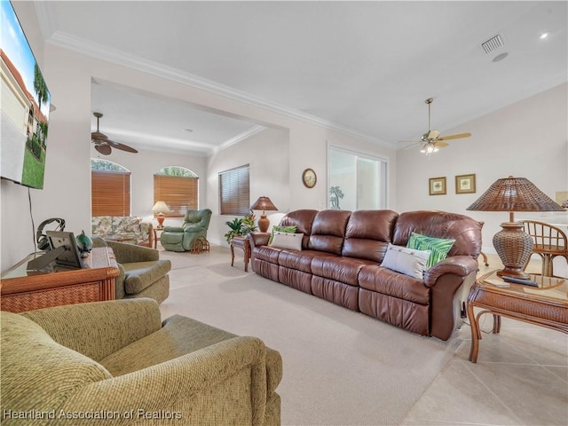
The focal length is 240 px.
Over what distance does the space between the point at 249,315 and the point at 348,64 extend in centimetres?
335

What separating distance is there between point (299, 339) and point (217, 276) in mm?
2065

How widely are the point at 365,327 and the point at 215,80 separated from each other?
3574mm

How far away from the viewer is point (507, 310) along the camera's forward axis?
59.2 inches

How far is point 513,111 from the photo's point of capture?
499 cm

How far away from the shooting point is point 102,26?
2.40m

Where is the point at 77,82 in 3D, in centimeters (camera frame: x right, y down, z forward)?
(-220, -139, 258)

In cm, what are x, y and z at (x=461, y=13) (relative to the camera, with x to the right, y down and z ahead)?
(194, -219, 266)

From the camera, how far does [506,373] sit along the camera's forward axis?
5.02 feet

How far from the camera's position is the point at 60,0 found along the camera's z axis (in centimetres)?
209

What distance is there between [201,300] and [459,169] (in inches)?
245

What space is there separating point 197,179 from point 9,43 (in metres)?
6.42

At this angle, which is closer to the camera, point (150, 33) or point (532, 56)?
point (150, 33)

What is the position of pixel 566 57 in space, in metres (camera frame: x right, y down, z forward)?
(4.37, -2.41, 3.74)

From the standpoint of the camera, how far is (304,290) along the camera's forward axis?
298cm

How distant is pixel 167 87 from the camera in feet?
10.4

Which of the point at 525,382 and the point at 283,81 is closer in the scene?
the point at 525,382

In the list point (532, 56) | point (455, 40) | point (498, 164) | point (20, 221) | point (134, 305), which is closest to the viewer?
point (134, 305)

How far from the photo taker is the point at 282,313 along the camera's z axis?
2.41m

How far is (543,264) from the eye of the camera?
302 cm

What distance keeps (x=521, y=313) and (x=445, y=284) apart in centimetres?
45

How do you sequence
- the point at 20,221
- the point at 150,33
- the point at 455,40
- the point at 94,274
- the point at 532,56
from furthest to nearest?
the point at 532,56 > the point at 455,40 > the point at 150,33 > the point at 20,221 > the point at 94,274

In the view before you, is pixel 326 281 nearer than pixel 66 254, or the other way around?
pixel 66 254
